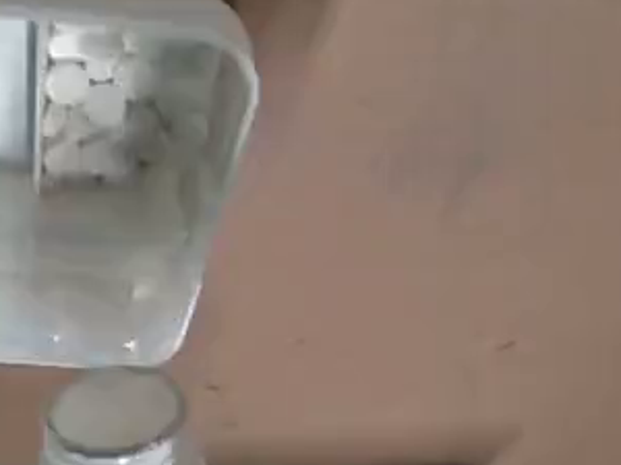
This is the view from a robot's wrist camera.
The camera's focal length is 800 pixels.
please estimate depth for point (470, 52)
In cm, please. 17
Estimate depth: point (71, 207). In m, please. 0.16
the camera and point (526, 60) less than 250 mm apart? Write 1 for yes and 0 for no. 1
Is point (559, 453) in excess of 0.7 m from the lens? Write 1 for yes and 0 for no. 0
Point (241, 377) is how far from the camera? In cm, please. 27
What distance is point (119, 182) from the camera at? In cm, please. 16
